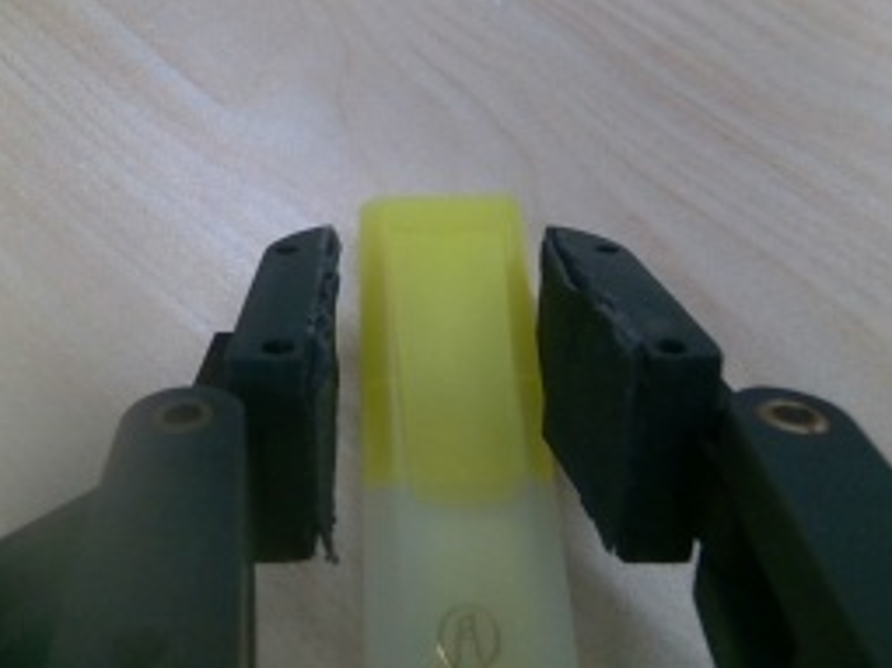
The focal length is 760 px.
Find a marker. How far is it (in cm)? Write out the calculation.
Pixel: (456, 407)
Opposite edges: (362, 431), (540, 431)
Size in the image = 540 - 362 = 178 px
Actual size ~ 2.0 cm
Distance from the camera = focal length * actual size / size in the image = 760 * 2.0 / 178 = 8.5 cm
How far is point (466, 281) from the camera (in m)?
0.094
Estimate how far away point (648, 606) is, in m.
0.098
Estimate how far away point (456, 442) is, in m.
0.085
